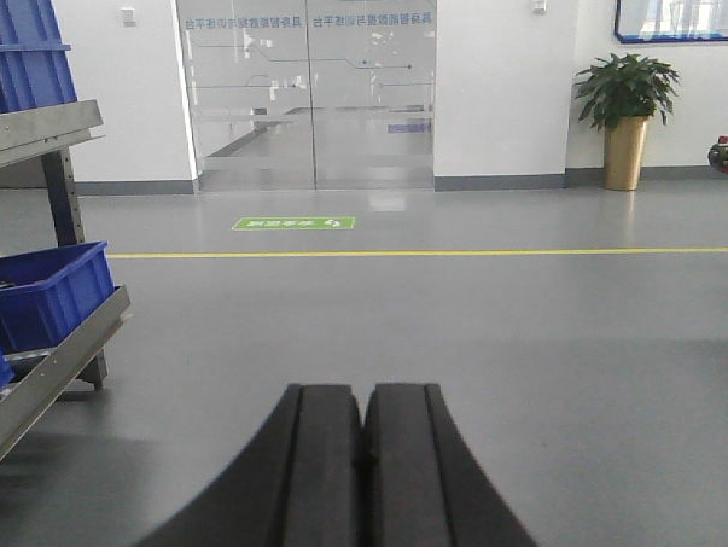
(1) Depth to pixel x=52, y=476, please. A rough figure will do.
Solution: Its depth is about 150 cm.
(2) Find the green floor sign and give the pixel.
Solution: x=295, y=222
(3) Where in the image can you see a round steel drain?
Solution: The camera can't see the round steel drain from here.
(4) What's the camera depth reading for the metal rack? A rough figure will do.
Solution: Maybe 131 cm.
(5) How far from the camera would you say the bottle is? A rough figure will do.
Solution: The camera can't see the bottle from here.
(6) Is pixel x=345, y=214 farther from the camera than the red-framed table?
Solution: I can't find the red-framed table in this picture.
